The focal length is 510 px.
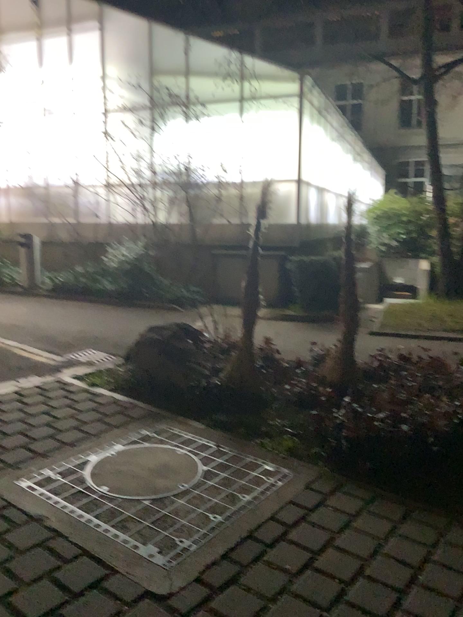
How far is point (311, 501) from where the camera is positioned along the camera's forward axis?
110 inches

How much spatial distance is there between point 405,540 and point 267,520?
26.2 inches

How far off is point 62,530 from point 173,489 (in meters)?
0.63

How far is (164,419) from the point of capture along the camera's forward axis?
3.83 meters

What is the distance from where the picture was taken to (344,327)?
4355 millimetres

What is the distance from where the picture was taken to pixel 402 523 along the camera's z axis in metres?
2.62

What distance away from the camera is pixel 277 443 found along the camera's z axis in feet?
11.5

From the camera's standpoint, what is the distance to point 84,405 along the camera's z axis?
4023mm

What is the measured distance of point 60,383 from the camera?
4422mm

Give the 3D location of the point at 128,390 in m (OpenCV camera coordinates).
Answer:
(-0.85, 0.74, 4.27)

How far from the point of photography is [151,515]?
8.43 feet

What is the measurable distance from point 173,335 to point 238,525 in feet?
7.27

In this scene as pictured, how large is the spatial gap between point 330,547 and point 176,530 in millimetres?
731

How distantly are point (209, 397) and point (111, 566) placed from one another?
2.05 m

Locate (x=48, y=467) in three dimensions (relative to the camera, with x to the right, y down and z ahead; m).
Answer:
(-1.07, 0.97, 3.02)

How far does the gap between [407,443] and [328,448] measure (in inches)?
21.0

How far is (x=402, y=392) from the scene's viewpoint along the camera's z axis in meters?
3.33

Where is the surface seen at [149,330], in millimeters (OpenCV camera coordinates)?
(-732, 258, 4645)
